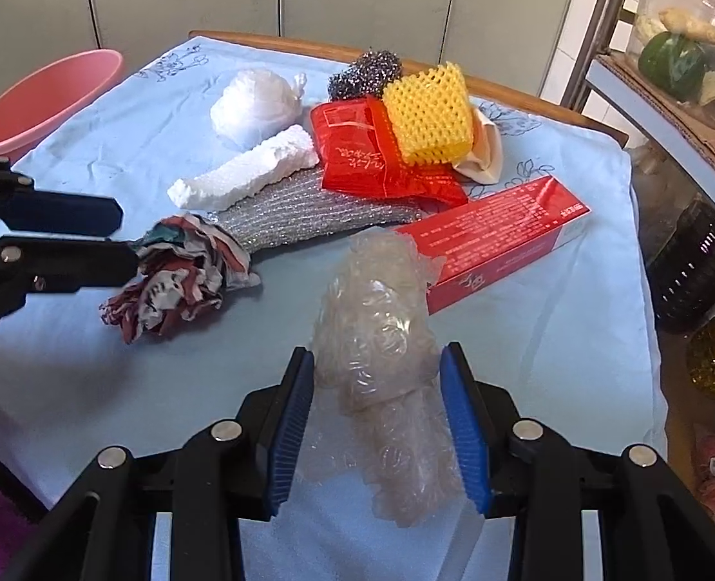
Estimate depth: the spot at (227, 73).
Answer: 338mm
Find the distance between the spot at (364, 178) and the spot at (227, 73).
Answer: 233mm
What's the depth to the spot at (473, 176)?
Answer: 257mm
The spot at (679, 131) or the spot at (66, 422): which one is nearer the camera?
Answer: The spot at (66, 422)
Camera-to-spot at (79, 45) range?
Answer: 553mm
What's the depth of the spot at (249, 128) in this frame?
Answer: 247mm
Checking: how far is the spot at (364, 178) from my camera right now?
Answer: 221mm
